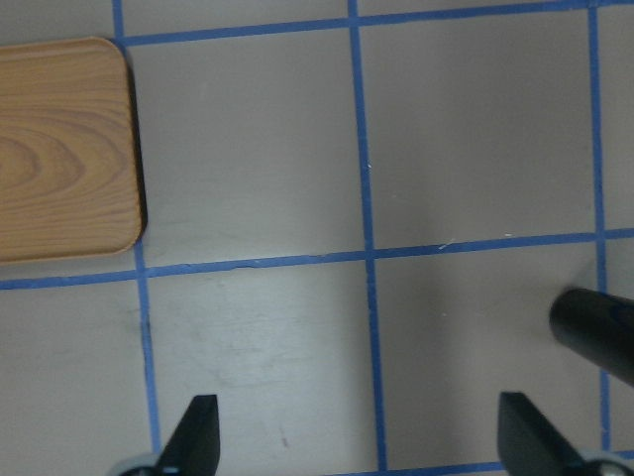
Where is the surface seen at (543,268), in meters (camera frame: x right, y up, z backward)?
(0.234, -0.033, -0.484)

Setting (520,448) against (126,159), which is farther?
(126,159)

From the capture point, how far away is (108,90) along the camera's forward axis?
473 mm

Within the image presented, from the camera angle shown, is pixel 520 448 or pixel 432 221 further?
pixel 432 221

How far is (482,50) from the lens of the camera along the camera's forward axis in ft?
1.549

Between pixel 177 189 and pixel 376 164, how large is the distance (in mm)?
210

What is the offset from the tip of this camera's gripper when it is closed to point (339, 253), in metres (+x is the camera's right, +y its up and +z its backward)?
(0.007, 0.041, -0.323)

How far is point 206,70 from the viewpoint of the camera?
1.557 ft

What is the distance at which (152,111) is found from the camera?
0.477 m

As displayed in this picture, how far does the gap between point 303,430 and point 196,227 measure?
0.807ft

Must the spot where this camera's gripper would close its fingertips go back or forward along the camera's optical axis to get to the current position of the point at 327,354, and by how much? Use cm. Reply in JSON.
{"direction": "forward", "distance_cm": 32.8}

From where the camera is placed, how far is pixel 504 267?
0.484m

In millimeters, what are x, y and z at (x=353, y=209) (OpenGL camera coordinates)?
(33, 29, -481)

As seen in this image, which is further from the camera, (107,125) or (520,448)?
(107,125)

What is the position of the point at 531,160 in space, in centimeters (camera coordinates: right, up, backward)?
(21.9, 8.0, -47.8)

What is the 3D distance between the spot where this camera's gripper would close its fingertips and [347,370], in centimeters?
34.0

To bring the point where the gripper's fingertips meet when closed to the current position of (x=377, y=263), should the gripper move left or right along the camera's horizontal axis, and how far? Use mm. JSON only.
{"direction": "right", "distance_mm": 48}

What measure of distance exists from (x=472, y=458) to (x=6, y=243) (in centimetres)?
54.8

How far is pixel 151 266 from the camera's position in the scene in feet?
1.590

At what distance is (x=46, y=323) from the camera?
488mm

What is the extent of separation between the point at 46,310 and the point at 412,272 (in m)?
0.392

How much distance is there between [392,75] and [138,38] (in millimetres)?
266

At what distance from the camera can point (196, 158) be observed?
47.9 cm

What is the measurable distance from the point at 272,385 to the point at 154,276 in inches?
6.76

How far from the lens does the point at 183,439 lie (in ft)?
0.388
